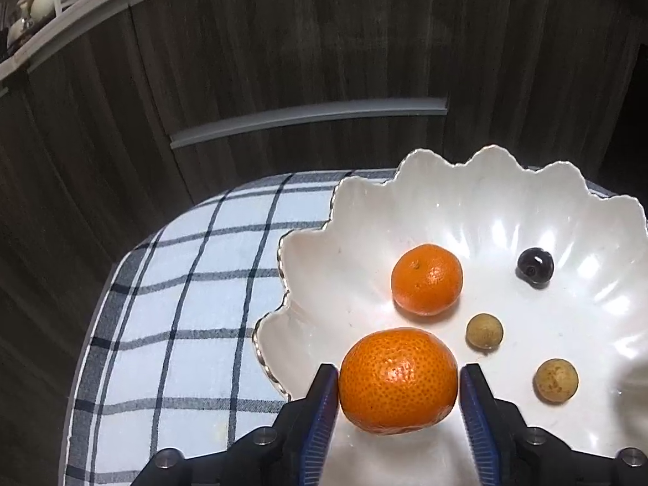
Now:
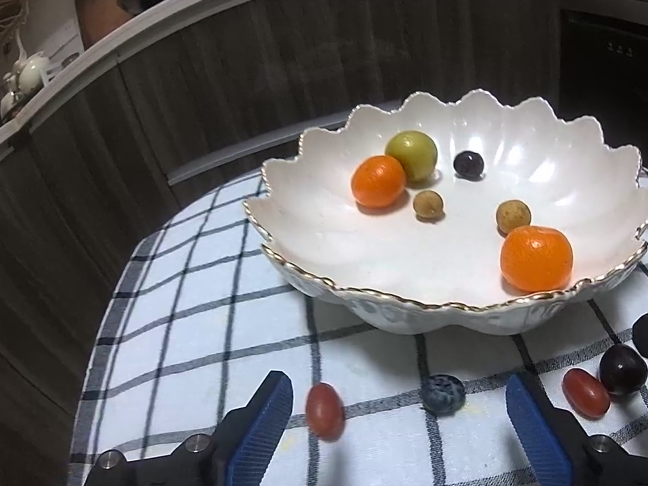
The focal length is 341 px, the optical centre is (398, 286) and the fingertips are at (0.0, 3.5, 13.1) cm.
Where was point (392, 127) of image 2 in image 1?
[452, 190]
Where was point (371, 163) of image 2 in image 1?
[422, 257]
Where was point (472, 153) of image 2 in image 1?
[543, 252]
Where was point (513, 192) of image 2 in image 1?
[576, 314]
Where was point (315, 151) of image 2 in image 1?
[350, 213]
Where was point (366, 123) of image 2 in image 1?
[421, 179]
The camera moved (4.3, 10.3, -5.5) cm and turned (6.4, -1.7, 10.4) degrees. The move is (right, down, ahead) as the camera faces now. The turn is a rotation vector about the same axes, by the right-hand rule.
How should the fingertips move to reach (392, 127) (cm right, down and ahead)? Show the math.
Match in image 1: (452, 190)
Lens distortion: too large to triangulate
Depth ≈ 31.0 cm
Right of the camera ≈ -0.6 cm
Down from the camera ≈ -15.7 cm
Offset = (right, down, depth) - fingertips = (-0.6, -15.7, 31.0) - (0.0, 3.5, 13.1) = (-0.6, -19.2, 17.9) cm
Between the fingers? no
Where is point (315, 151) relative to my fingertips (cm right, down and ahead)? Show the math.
Match in image 1: (350, 213)
Lens distortion: too large to triangulate
Depth ≈ 28.0 cm
Right of the camera ≈ -7.3 cm
Down from the camera ≈ -12.0 cm
Offset = (right, down, depth) - fingertips = (-7.3, -12.0, 28.0) - (0.0, 3.5, 13.1) = (-7.3, -15.5, 14.9) cm
Between the fingers? no
